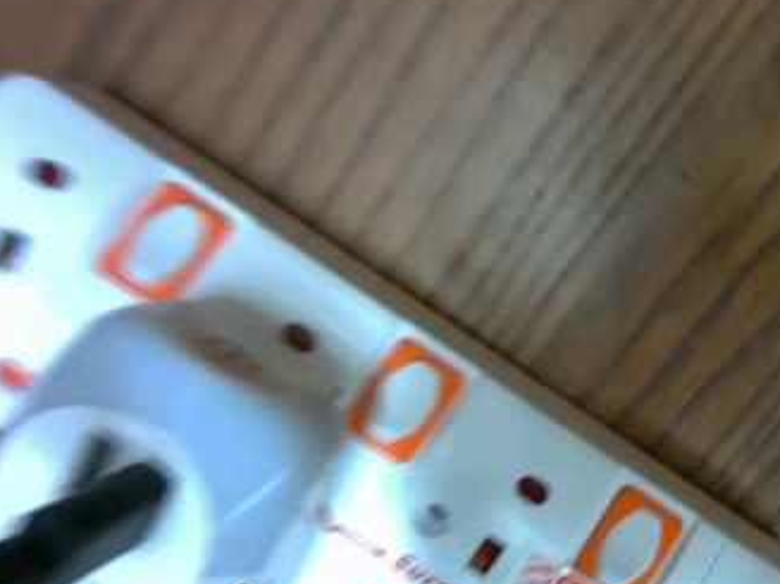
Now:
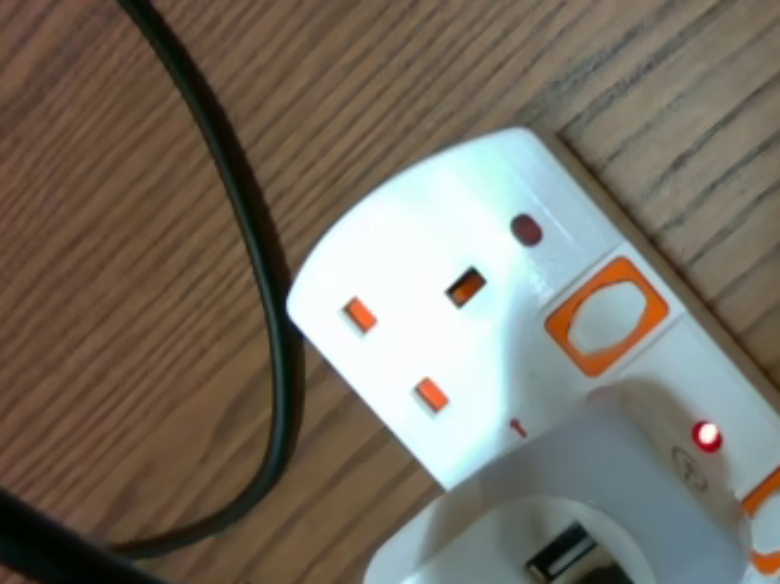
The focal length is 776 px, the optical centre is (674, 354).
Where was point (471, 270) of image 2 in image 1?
[5, 232]
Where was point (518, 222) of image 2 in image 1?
[37, 169]
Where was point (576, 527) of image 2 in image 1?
[104, 434]
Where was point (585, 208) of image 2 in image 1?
[111, 141]
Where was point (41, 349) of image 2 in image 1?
out of view
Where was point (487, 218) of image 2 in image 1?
out of view
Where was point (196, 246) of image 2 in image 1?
out of view
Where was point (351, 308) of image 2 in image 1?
out of view
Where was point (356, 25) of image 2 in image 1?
out of view
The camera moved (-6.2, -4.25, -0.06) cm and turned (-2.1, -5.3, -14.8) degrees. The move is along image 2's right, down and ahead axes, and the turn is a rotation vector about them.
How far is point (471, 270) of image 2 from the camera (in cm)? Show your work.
Match in image 1: (5, 232)
Lens distortion: too large to triangulate
Depth by eye: about 15.7 cm
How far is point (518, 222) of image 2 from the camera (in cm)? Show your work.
Match in image 1: (37, 169)
Lens distortion: too large to triangulate
Depth by eye: about 15.6 cm
